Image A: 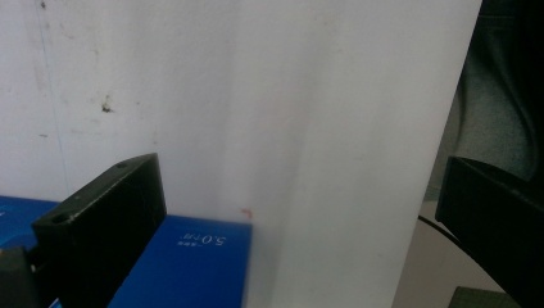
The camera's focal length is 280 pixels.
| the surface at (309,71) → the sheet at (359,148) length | 71 mm |
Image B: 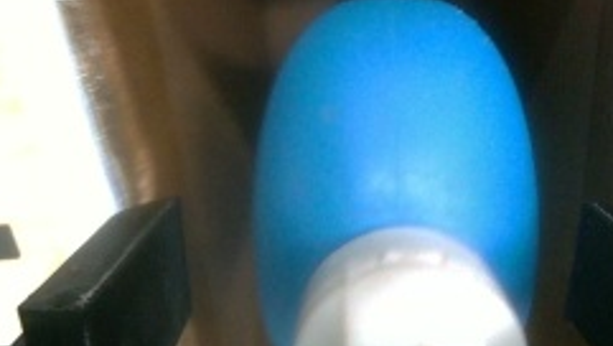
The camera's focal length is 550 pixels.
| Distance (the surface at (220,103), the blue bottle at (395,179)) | 92 mm |
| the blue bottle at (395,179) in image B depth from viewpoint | 75 mm |
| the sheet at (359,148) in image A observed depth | 217 mm |
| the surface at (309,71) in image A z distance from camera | 199 mm |
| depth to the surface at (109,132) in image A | 215 mm |
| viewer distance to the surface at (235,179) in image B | 164 mm |
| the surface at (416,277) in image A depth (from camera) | 1017 mm |
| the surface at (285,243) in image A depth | 247 mm |
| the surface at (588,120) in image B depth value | 117 mm |
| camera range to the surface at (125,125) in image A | 213 mm |
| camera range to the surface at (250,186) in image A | 229 mm |
